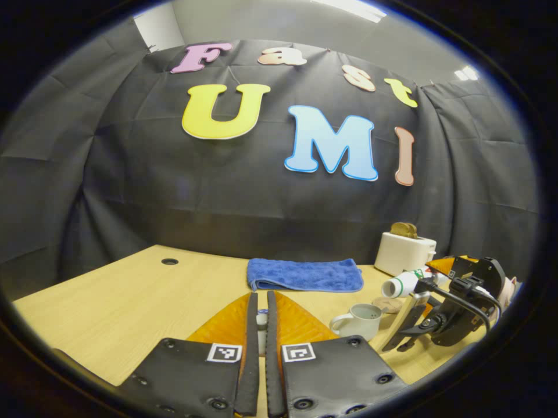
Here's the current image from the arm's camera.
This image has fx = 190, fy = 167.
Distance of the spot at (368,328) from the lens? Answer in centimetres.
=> Estimated at 21.7 cm.
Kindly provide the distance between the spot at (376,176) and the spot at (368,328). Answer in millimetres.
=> Approximately 653 mm.
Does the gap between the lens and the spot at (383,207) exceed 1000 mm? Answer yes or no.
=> No
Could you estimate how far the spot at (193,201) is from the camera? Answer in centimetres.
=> Around 62.8 cm.
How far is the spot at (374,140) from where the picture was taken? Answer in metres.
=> Maybe 0.700 m.
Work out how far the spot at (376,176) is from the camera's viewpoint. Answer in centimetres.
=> The spot at (376,176) sits about 69.3 cm away.
